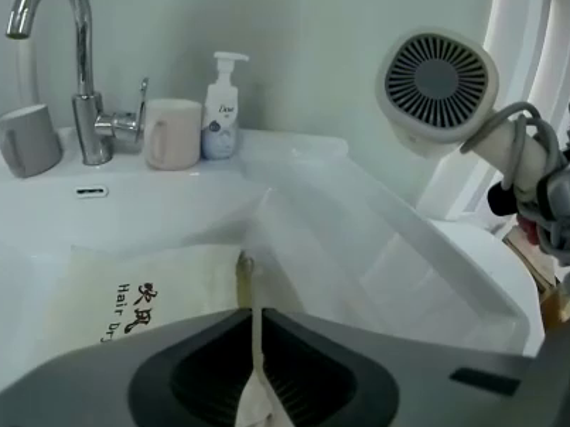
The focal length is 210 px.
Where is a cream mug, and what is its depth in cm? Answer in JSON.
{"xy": [171, 133], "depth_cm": 26.9}
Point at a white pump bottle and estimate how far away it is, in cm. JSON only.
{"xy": [221, 109], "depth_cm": 30.3}
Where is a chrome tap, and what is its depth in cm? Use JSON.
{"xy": [85, 45], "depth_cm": 19.2}
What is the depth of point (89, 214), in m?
0.28
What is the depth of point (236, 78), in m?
0.46
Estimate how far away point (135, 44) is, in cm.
35.3
